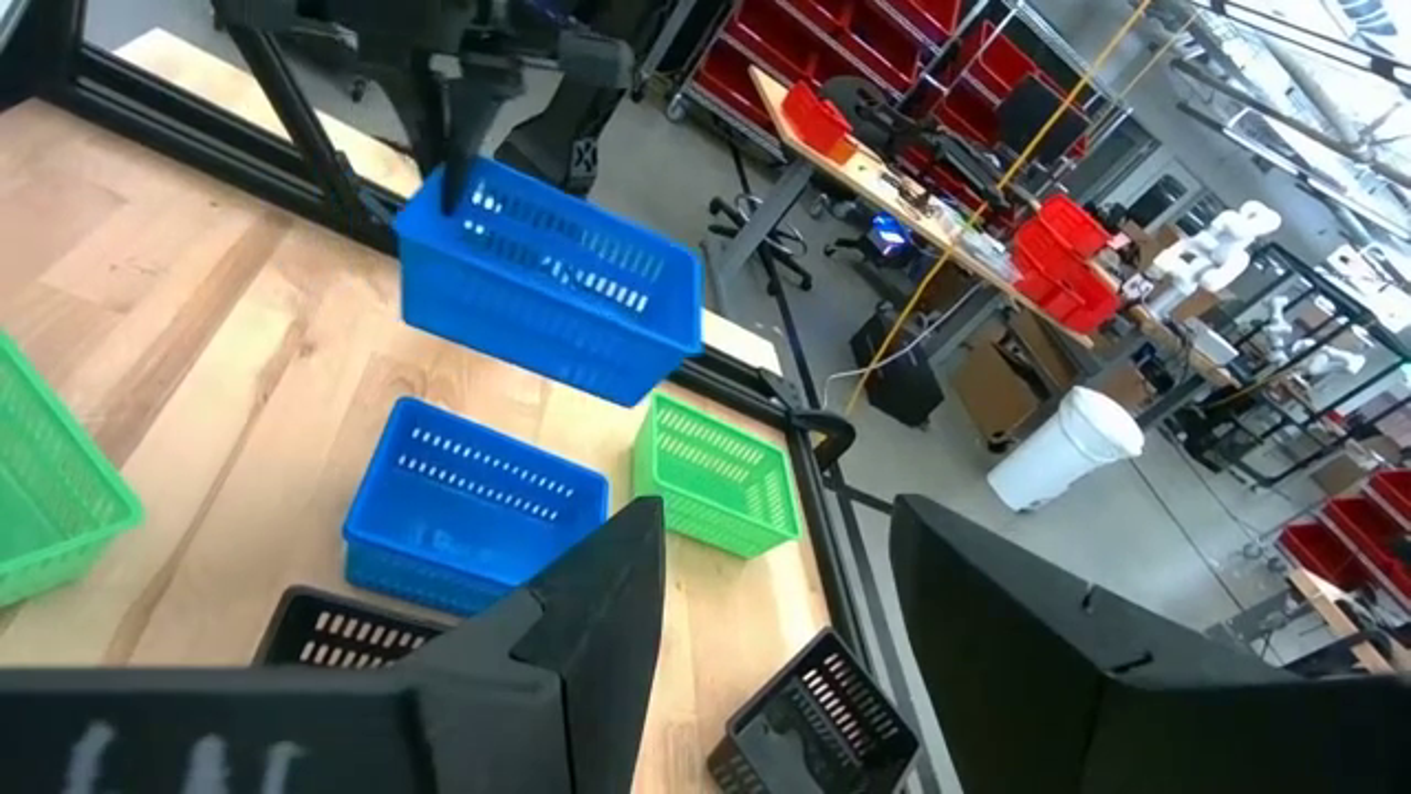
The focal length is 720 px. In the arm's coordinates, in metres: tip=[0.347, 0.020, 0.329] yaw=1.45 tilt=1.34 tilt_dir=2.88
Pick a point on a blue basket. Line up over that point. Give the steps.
Blue basket: at (552, 298)
Spot straight below the gripper: below the image
Offset right in the image ≈ -0.030 m
Offset up in the image ≈ 0.203 m
Image right, in the arm's axes = (cos(yaw), sin(yaw)) = (cos(1.45), sin(1.45)) = (0.121, 0.993)
Image up, in the arm's axes = (-sin(yaw), cos(yaw)) = (-0.993, 0.121)
Move = offset right × image right + offset up × image up = -0.030 × (0.121, 0.993) + 0.203 × (-0.993, 0.121) = (-0.205, -0.005) m
New position = tip + move = (0.347, 0.020) + (-0.205, -0.005) = (0.142, 0.015) m
Distance to move = √((-0.205)² + (-0.005)²) = 0.205 m
Lined up already (within 0.02 m)? 0.205 ≥ 0.02, so no
